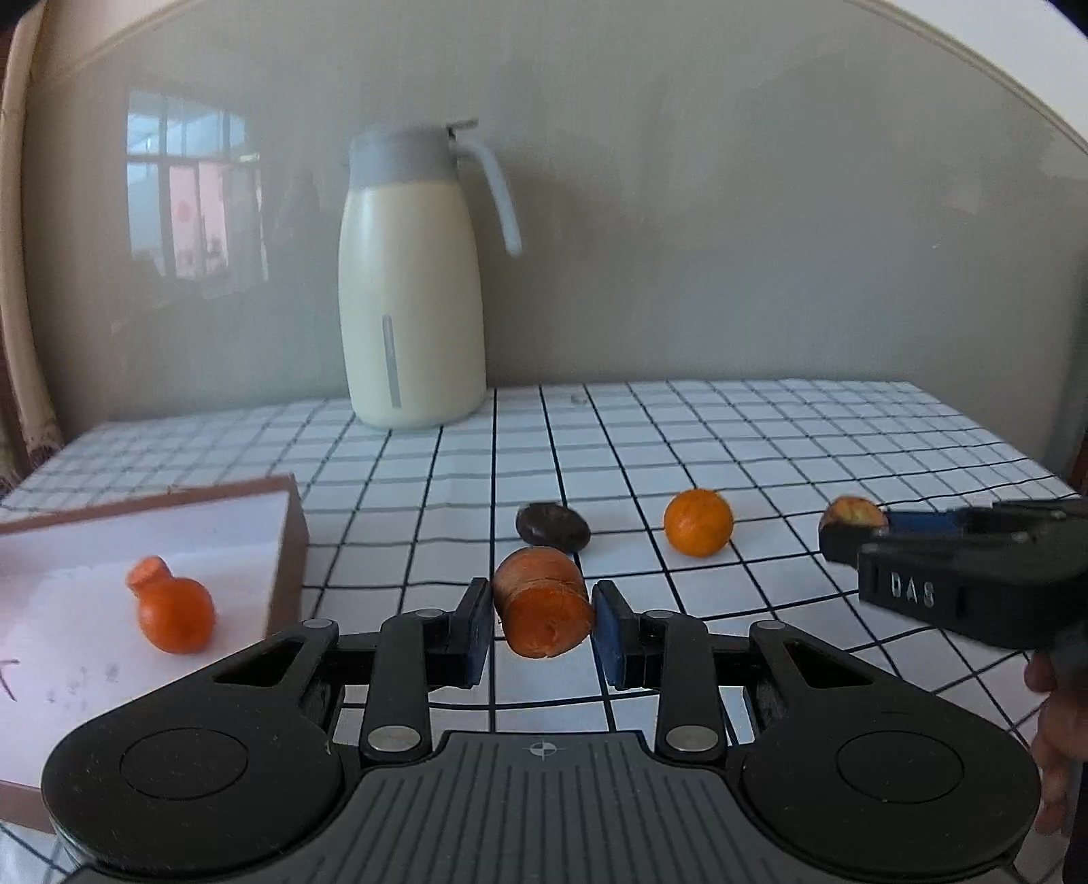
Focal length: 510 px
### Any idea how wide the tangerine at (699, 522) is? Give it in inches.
around 1.6 in

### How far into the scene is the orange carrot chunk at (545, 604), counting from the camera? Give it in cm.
around 13.2 cm

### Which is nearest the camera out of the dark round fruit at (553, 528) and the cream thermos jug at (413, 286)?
the dark round fruit

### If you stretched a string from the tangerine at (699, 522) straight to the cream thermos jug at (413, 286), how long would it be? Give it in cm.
around 28.6 cm

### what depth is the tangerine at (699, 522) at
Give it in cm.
around 26.4 cm

